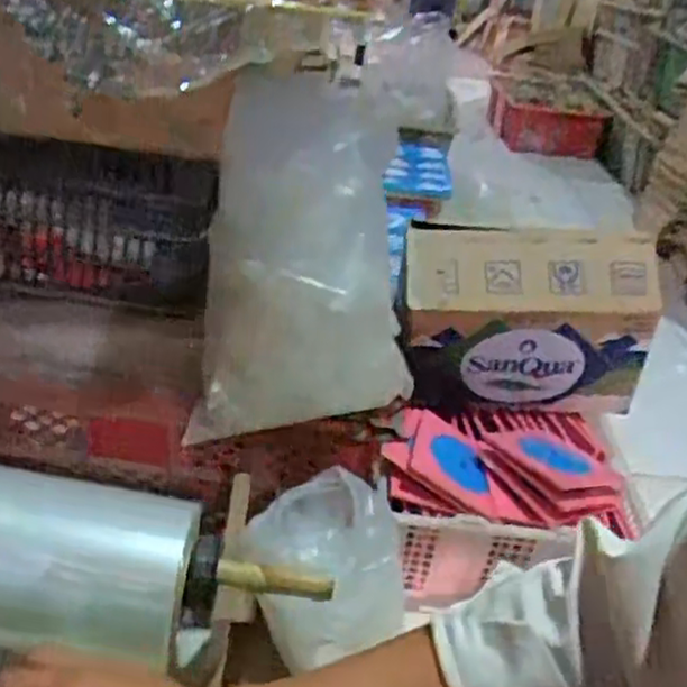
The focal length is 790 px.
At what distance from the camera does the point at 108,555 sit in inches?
29.35

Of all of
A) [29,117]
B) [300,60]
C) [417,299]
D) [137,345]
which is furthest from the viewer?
[417,299]

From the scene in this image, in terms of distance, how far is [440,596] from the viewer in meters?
1.09

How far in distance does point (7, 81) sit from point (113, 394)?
362 mm

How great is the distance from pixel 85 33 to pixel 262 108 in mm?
157

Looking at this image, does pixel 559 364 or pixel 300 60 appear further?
pixel 559 364

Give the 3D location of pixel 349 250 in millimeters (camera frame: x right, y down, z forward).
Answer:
(5, -97, 836)

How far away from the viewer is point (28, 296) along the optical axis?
96.0cm

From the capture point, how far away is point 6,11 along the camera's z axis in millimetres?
631

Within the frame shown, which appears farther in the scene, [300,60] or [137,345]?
[137,345]

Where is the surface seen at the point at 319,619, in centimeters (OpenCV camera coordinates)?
(-2.6, 28.8, 81.4)

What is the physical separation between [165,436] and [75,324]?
0.599 ft

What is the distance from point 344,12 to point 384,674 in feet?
1.70

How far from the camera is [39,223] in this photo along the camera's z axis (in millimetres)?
930

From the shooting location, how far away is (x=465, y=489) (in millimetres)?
1035

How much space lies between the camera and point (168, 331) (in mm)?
936

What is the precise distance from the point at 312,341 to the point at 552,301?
1.499 feet

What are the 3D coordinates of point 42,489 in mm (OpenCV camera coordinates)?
(-304, 148, 772)

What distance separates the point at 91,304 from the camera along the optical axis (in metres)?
0.96

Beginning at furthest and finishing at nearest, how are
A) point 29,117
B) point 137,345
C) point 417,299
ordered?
1. point 417,299
2. point 137,345
3. point 29,117

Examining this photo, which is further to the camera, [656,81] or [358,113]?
[656,81]

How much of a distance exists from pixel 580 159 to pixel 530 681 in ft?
8.81

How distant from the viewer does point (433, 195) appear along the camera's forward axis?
2.09m
